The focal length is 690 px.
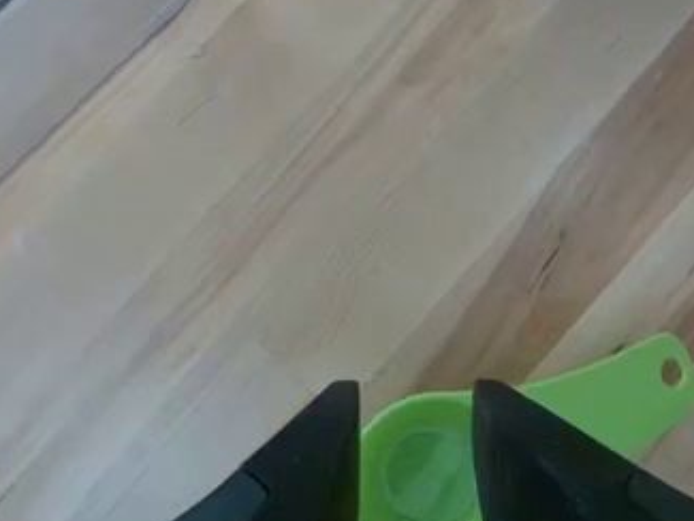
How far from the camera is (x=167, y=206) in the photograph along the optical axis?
0.879 feet

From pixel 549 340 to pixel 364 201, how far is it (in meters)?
0.088

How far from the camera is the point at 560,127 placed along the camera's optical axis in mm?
269

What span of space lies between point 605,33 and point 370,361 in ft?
0.518

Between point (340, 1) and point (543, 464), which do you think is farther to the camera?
point (340, 1)

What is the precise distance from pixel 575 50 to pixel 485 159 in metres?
0.056

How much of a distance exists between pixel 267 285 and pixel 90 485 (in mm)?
101

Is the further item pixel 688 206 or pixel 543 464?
pixel 688 206

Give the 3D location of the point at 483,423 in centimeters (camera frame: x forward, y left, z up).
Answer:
(9.6, -1.9, -2.3)

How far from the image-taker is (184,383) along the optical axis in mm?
261

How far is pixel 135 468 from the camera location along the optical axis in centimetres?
25.8

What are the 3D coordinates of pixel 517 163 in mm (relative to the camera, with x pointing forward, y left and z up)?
(268, -66, 37)

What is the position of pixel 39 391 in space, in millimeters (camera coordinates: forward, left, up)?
(261, 116, -50)

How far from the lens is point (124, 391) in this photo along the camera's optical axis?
0.261 metres

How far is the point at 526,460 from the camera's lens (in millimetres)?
79

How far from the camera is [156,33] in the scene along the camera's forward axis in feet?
0.902

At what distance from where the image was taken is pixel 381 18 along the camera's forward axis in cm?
27.5

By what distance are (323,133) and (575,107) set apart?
3.87 inches

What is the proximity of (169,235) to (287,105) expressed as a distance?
0.068m

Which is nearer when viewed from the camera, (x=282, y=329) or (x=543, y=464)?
(x=543, y=464)

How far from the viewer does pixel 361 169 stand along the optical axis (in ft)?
0.881
